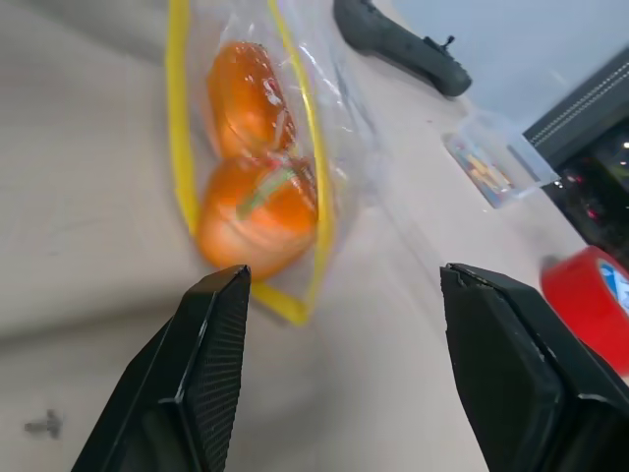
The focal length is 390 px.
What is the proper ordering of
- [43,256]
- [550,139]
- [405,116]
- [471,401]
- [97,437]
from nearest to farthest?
[97,437], [471,401], [43,256], [405,116], [550,139]

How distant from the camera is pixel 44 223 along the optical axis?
0.125 meters

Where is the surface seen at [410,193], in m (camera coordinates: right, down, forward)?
(0.078, -0.034, 0.298)

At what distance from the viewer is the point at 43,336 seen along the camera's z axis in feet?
0.352

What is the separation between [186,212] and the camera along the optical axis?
0.516ft

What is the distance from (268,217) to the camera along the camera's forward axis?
131 millimetres

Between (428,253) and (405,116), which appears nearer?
(428,253)

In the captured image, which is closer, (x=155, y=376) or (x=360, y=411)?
(x=155, y=376)

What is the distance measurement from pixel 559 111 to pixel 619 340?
0.607 metres

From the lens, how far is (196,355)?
64 millimetres

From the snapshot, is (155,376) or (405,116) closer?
(155,376)

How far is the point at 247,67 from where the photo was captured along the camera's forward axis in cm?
15.5

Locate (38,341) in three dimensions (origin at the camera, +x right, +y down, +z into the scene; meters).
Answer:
(-0.075, 0.029, 0.106)

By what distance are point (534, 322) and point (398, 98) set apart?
393mm

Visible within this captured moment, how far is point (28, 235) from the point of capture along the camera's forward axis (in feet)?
0.392

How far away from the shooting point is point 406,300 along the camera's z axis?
215 millimetres

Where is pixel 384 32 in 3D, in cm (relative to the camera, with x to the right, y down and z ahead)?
(8.2, -22.3, 41.7)

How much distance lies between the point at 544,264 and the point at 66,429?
41.9 cm

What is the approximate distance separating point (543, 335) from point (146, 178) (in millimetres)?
148

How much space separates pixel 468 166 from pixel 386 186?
0.560 ft

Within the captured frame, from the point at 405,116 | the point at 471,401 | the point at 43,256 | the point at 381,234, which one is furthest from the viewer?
the point at 405,116

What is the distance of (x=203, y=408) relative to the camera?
6.4 cm

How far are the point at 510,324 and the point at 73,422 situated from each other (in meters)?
0.108
